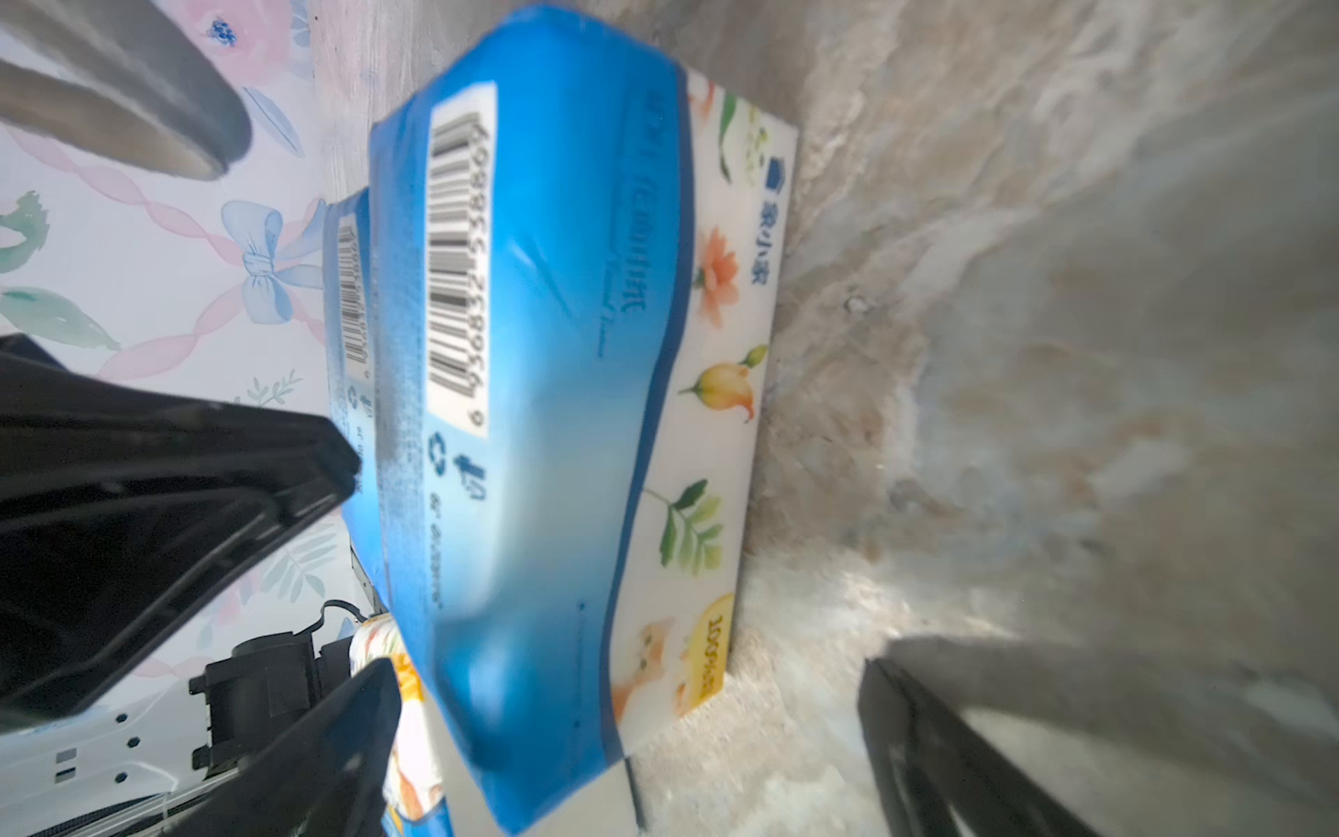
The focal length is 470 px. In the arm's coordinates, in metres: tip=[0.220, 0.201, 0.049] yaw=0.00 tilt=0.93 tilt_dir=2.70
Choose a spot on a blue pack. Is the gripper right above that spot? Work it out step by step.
Blue pack: pixel (550, 363)
Spot straight below the gripper: (766, 618)
Offset right in the picture ~ 0.001 m
Offset up in the picture ~ 0.060 m
Picture right, in the arm's axes = (cos(yaw), sin(yaw)) = (cos(0.00), sin(0.00)) = (1.000, 0.000)
Picture up, in the arm's axes = (-sin(yaw), cos(yaw)) = (0.000, 1.000)
Move = offset right * picture right + offset up * picture up = 0.001 * (1.000, 0.000) + 0.060 * (0.000, 1.000) = (0.001, 0.060) m
New position = tip + move = (0.220, 0.201) + (0.001, 0.060) = (0.221, 0.261) m
Distance to move = sqrt(0.001**2 + 0.060**2) = 0.060 m
Lined up (within 0.02 m)? 0.060 >= 0.02, so no
